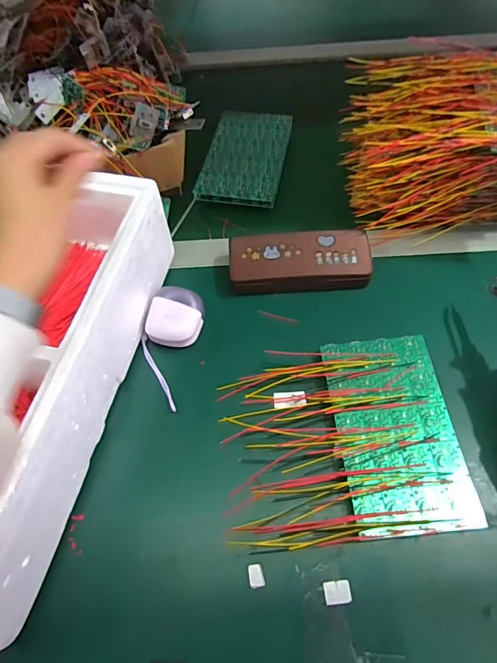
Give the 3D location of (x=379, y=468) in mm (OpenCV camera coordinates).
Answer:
(113, 117, 354)

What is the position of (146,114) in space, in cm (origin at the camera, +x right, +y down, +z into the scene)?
(-11.5, -24.3, 46.0)

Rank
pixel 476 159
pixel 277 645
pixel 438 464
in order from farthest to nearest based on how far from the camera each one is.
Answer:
pixel 476 159 → pixel 438 464 → pixel 277 645

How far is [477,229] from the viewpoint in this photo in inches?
19.30

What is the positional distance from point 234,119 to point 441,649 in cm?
63.8

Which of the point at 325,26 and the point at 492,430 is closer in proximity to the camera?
the point at 492,430

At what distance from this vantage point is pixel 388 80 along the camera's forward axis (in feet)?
1.570

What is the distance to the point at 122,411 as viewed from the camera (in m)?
0.397

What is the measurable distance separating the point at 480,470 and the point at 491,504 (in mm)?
28

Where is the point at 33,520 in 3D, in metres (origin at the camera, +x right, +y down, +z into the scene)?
(-0.153, 0.135, 0.292)

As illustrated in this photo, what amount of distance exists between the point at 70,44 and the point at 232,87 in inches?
12.62

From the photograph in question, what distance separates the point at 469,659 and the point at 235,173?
1.764 feet

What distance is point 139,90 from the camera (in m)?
0.472

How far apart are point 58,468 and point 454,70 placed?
528mm

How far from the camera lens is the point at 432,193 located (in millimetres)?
426

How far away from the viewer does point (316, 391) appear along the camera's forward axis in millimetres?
392

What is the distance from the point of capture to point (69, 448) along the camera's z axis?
32.5cm

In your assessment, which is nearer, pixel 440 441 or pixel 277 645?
pixel 277 645

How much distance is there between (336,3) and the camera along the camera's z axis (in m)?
0.916

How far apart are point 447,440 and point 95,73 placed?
534mm

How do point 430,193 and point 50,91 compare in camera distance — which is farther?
point 50,91

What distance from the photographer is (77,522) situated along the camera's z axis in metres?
0.352

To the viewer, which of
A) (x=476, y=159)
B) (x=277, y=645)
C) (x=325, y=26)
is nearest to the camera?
(x=277, y=645)
